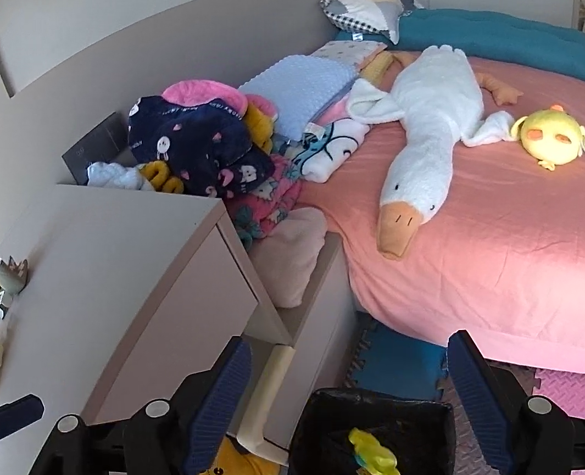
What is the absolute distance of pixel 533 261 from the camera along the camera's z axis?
1.786 feet

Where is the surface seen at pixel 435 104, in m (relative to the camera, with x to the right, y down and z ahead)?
(0.347, -0.342, 0.746)

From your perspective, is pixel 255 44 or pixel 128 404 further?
pixel 255 44

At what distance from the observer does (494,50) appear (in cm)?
121.6

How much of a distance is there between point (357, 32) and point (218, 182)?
4.436 feet

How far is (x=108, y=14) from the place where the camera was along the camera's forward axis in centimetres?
56.8

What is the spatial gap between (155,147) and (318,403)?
0.653m

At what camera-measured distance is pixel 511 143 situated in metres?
0.765

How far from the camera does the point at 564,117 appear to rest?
2.044 feet

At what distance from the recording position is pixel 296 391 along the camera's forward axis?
621mm

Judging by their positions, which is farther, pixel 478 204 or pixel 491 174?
pixel 491 174

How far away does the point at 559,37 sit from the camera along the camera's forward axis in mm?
1073

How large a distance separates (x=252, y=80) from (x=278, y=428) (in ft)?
2.938

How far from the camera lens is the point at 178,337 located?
0.326 metres

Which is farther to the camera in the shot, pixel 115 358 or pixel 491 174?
pixel 491 174

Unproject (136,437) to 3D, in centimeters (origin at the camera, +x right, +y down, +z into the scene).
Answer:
(-3.9, 4.6, 6.4)

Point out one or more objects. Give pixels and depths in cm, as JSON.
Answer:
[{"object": "pink bed", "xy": [569, 235], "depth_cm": 52.5}, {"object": "white goose plush", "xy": [426, 131], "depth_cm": 70.6}]

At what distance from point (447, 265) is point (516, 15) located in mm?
2474
